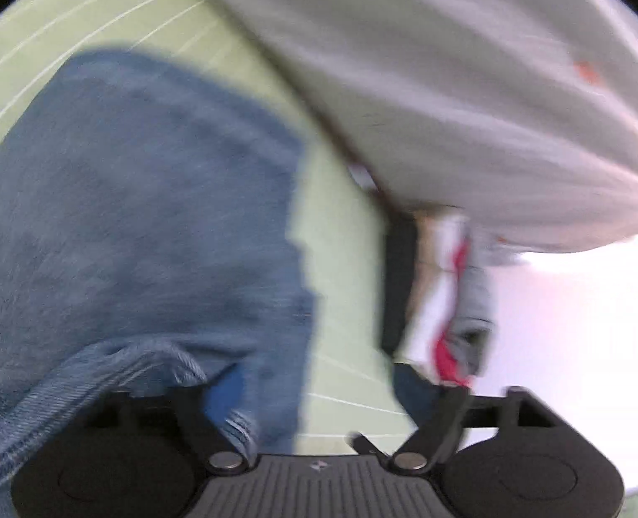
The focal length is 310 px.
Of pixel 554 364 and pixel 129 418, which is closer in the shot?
pixel 129 418

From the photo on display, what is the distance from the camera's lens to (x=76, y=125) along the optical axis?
0.452 feet

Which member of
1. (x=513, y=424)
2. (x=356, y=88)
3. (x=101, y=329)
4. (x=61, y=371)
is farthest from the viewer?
(x=356, y=88)

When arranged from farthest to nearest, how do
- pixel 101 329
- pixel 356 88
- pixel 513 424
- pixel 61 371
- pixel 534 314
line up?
1. pixel 534 314
2. pixel 356 88
3. pixel 101 329
4. pixel 61 371
5. pixel 513 424

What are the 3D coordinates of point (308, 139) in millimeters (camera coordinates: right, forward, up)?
(-15, 449, 180)

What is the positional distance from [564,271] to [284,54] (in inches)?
30.78

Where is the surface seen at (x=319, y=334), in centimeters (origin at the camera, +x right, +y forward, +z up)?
(0.1, 35.2, -8.6)

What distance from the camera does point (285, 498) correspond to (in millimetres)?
45

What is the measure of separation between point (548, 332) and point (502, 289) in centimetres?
16.8

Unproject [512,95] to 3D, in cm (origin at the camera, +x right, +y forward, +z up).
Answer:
(29.4, 36.7, 26.3)

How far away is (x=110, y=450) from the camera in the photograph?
0.05 m

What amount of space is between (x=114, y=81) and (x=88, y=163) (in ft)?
0.25

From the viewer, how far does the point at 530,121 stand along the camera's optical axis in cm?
39.3

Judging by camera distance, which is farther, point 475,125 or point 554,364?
point 554,364

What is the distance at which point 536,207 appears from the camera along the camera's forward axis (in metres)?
0.54

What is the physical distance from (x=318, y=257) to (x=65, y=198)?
0.986 ft

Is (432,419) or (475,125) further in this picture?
(475,125)

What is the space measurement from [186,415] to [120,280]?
114mm

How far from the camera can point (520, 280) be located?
26.81 inches

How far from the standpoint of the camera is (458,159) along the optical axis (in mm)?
493

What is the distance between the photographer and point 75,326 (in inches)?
4.70

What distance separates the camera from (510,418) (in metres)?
0.07

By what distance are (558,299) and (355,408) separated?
595 millimetres
